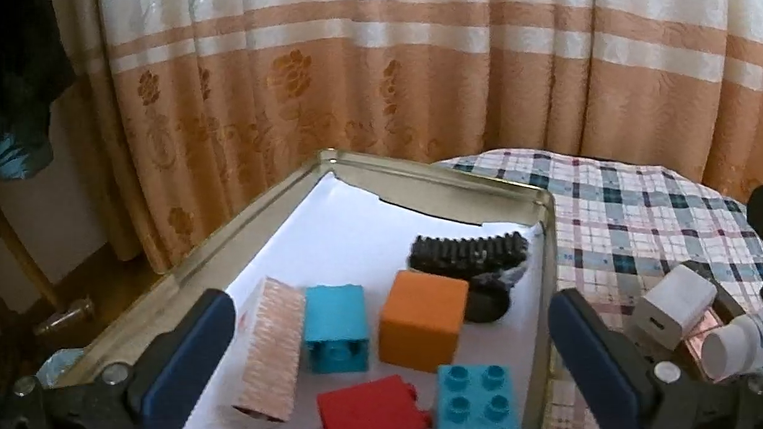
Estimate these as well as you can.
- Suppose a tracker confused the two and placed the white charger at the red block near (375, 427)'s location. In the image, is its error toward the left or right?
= left
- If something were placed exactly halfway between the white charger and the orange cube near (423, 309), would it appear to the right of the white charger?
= no
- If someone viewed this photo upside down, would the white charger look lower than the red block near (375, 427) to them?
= yes
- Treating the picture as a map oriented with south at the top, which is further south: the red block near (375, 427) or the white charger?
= the white charger
